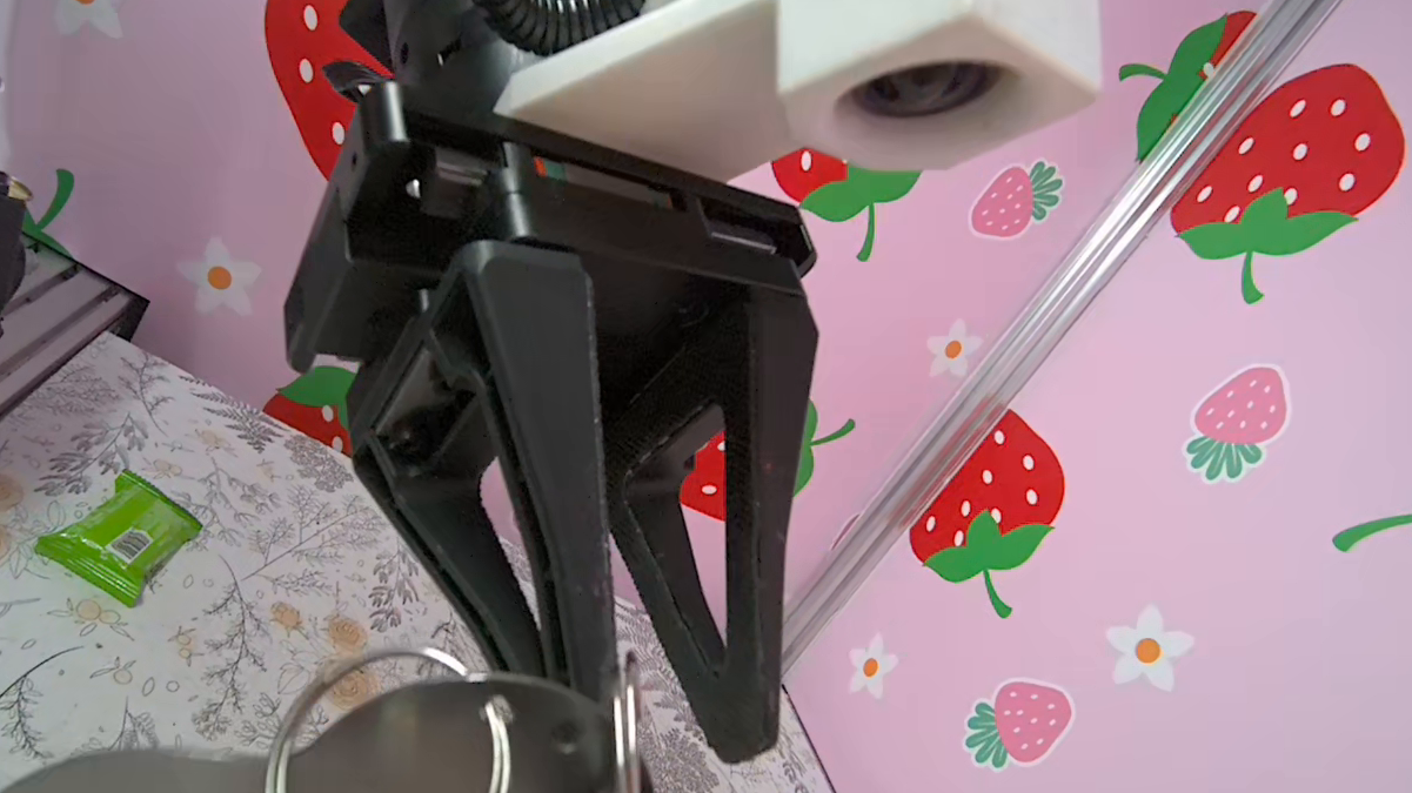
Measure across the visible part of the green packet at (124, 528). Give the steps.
Physical size ≈ 6.4 cm
Opposite edges: (82, 576), (159, 490)
Size in the image = sqrt((159 - 82)^2 + (576 - 490)^2) = 115 px
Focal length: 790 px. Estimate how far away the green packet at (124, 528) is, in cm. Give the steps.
Distance = focal length * physical size / size in the image = 790 * 6.4 / 115 = 44.0 cm
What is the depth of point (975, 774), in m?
0.681
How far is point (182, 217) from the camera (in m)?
0.648
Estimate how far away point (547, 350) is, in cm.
12.3
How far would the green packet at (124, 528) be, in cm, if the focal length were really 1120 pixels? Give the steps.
Distance = focal length * physical size / size in the image = 1120 * 6.4 / 115 = 62.3 cm
